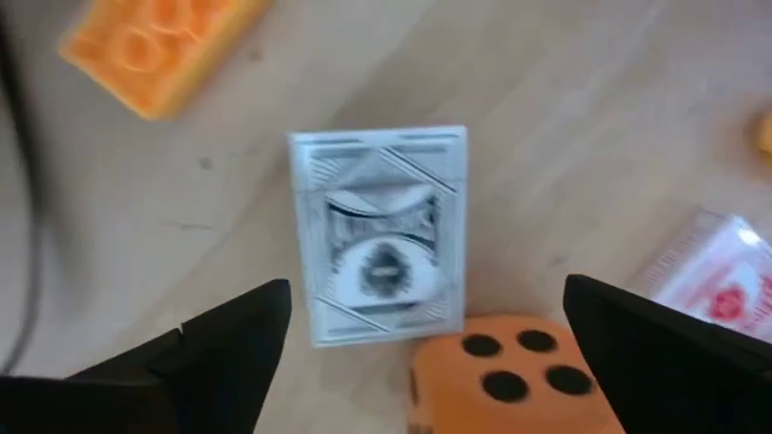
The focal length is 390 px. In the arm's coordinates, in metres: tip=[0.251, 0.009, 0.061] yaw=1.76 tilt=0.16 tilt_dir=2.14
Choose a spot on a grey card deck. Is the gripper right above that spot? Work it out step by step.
Grey card deck: at (379, 233)
Where the gripper would land: (398, 236)
Offset right in the picture ≈ -0.007 m
Offset up in the picture ≈ 0.001 m
Picture right, in the arm's axes = (cos(yaw), sin(yaw)) = (cos(1.76), sin(1.76)) = (-0.188, 0.982)
Picture up, in the arm's axes = (-sin(yaw), cos(yaw)) = (-0.982, -0.188)
Move = offset right * picture right + offset up * picture up = -0.007 * (-0.188, 0.982) + 0.001 * (-0.982, -0.188) = (0.000, -0.007) m
Goal = tip + move = (0.251, 0.009) + (0.000, -0.007) = (0.251, 0.002) m
Distance to move = sqrt(0.000^2 + (-0.007)^2) = 0.007 m
Lined up (within 0.02 m)? 0.007 < 0.02, so yes
